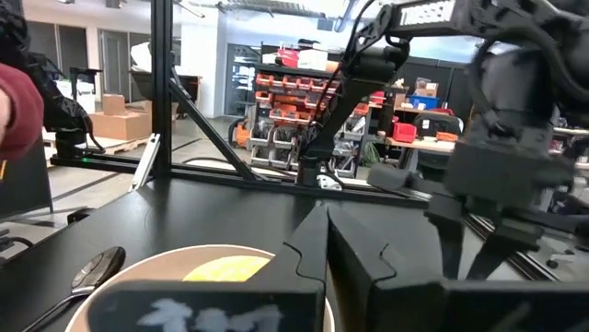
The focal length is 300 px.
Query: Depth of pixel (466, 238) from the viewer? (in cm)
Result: 57.0 cm from the camera.
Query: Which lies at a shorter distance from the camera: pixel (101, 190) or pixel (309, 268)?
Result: It's pixel (309, 268).
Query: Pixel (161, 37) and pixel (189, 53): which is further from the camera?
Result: Farther: pixel (189, 53)
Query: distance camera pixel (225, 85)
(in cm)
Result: About 468.1 cm.
